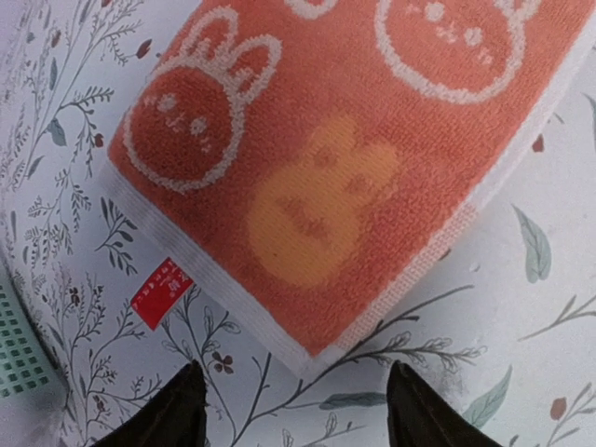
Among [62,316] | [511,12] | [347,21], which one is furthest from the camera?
[62,316]

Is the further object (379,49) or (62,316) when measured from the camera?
(62,316)

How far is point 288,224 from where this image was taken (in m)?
0.104

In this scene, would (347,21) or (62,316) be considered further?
(62,316)

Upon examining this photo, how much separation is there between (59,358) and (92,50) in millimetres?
247

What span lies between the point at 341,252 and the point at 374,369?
0.047 meters

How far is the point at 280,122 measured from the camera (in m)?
0.101

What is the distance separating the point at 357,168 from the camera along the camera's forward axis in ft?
0.310

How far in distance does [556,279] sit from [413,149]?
66 mm

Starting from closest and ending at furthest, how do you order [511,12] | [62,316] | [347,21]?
[511,12] < [347,21] < [62,316]

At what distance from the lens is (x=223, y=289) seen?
0.114m

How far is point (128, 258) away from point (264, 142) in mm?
99

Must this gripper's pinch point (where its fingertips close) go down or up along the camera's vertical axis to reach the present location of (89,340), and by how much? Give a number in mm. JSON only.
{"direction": "down", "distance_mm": 31}

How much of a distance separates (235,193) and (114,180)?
5.3 centimetres

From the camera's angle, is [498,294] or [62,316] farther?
[62,316]

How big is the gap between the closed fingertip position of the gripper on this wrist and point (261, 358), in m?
0.033

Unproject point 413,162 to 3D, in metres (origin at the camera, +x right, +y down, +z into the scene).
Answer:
(0.035, -0.017, 0.088)

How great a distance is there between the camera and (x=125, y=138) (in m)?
0.109

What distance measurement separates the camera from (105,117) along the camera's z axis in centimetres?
14.9

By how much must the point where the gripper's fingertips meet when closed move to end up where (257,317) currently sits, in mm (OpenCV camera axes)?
(-14, -16, 20)

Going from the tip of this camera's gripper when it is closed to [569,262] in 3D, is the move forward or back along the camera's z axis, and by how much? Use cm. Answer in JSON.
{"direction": "back", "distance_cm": 1.7}

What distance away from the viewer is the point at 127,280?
5.93 inches

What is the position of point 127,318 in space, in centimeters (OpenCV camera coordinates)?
(-9.4, 5.6, 15.4)

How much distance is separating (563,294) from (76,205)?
0.244 m

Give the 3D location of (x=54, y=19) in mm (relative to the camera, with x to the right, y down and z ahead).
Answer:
(-207, -172, 180)

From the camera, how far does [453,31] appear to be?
0.079 meters

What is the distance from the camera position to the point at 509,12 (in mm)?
68
